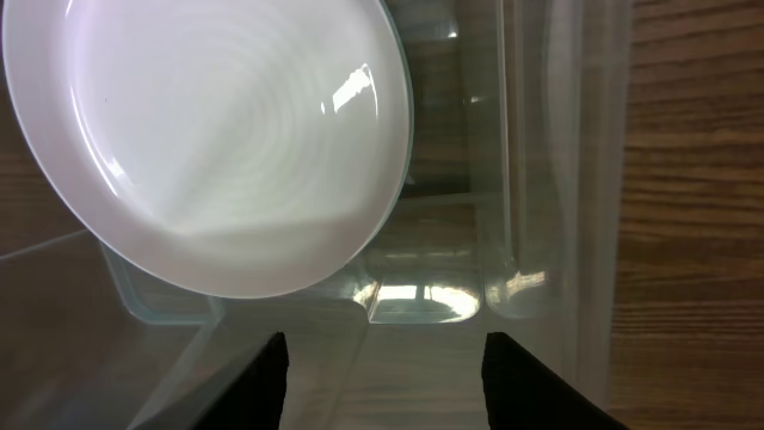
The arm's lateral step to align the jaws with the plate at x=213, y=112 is 0.084 meters left.
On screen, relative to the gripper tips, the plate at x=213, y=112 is higher.
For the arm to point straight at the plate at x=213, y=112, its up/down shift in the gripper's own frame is 0.036 meters up.
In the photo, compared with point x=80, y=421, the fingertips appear higher.
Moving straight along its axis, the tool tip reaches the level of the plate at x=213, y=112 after 0.126 meters.
